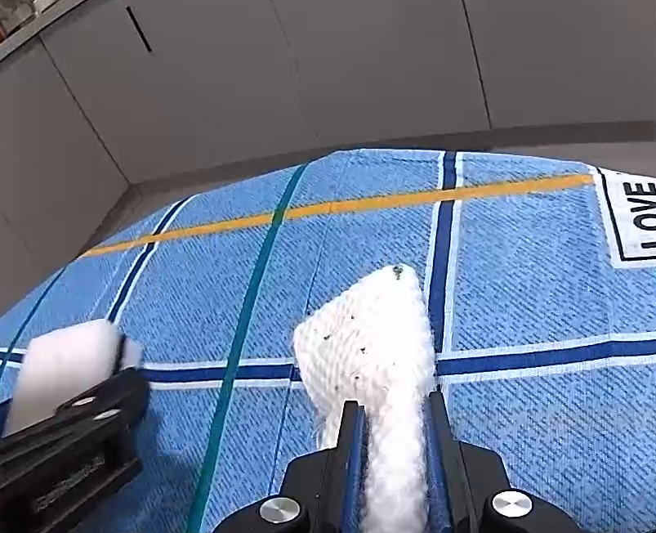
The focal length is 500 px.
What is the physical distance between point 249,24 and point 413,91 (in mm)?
437

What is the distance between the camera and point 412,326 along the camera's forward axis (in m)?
0.139

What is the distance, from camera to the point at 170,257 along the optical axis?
0.245 m

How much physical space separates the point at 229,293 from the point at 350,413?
111 mm

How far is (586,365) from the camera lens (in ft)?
0.417

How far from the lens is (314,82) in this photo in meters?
1.213

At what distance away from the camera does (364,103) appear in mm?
1218

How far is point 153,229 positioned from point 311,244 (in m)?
0.110

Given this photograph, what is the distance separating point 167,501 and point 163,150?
60.72 inches

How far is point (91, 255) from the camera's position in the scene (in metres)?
0.282

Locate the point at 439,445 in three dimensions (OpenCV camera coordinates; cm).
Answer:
(2.2, 3.6, 9.7)

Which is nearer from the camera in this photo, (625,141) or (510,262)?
(510,262)

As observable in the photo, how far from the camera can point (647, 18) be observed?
0.802 m

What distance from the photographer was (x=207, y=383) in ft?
0.596

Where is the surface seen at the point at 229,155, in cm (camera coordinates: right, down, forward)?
(-30.4, -33.6, 149.6)

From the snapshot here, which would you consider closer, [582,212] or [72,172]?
[582,212]

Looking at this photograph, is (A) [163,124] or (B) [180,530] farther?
(A) [163,124]

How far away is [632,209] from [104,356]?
20.7 cm

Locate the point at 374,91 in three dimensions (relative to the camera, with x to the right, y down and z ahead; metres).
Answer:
(0.107, -0.428, 1.184)

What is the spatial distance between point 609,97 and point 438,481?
1.159m

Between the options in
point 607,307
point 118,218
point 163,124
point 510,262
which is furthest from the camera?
point 118,218

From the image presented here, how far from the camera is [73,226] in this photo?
1507 mm

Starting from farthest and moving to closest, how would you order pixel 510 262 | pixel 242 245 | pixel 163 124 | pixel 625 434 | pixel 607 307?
pixel 163 124 > pixel 242 245 > pixel 510 262 > pixel 607 307 > pixel 625 434
